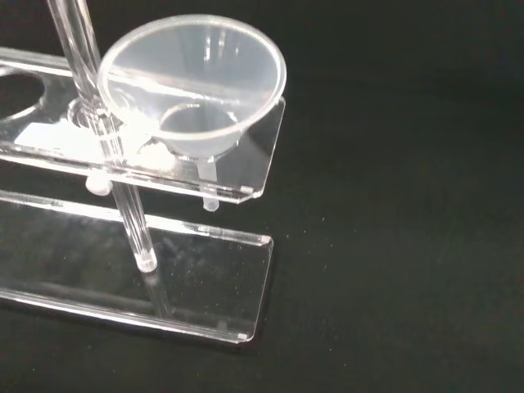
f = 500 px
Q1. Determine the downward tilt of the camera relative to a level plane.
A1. 53 deg

